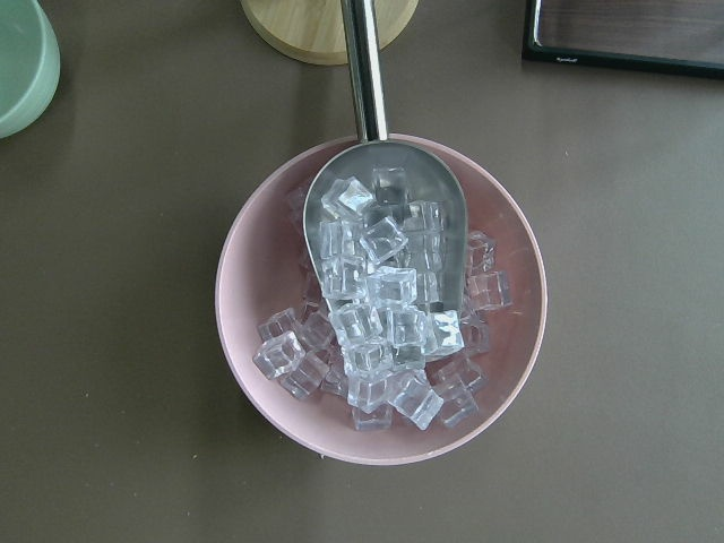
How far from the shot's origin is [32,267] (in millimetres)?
415

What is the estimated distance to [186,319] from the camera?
1.348 ft

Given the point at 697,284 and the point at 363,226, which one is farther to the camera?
the point at 697,284

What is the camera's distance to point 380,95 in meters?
0.299

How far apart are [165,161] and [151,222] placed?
0.051m

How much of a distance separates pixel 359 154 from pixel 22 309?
0.998 ft

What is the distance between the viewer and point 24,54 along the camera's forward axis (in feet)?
1.380

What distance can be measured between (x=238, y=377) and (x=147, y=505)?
6.79 inches

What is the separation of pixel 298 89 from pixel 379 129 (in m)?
0.152

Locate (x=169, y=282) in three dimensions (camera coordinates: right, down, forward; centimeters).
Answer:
(-15.3, 1.0, 41.3)

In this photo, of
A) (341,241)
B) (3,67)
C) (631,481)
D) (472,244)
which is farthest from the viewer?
(3,67)

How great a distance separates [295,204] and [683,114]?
319 mm

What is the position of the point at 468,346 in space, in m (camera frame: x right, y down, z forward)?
(0.073, 0.053, 0.361)

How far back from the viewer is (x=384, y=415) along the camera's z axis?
0.350 m

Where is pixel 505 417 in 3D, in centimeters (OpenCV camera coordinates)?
(10.9, 11.4, 40.2)

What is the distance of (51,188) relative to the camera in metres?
0.420

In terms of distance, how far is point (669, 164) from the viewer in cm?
41.5

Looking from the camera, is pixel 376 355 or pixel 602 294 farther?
pixel 602 294

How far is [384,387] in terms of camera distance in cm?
32.6

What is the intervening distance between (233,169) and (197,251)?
72 millimetres

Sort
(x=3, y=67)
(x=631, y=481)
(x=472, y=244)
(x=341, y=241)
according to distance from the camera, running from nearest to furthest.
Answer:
(x=341, y=241)
(x=472, y=244)
(x=631, y=481)
(x=3, y=67)

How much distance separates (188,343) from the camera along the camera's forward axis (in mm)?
410

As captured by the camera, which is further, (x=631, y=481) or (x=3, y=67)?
(x=3, y=67)
